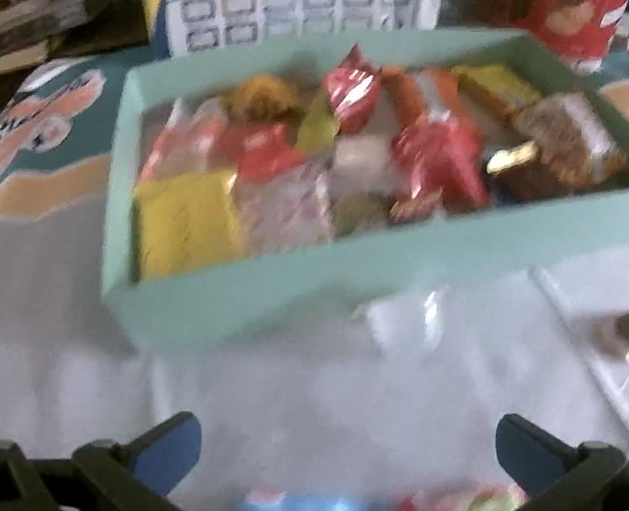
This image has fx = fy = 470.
Question: Could you estimate how far the mint-green box at (404, 273) is from the camera?
Answer: 24.0 cm.

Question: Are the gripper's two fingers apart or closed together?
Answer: They are apart, with a wide gap between them.

Question: How far is pixel (425, 49) from where the picture was taken?
Answer: 39.8 cm.

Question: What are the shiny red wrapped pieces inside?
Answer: They are inside the pale green box.

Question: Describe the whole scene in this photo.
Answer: A pale green open box filled with colourful, shiny wrapped items that look like sweets sits on a light grey surface. Other colourful objects are partly visible behind it and at the bottom edge. Two dark gripper fingers with bluish pads reach in from the lower corners.

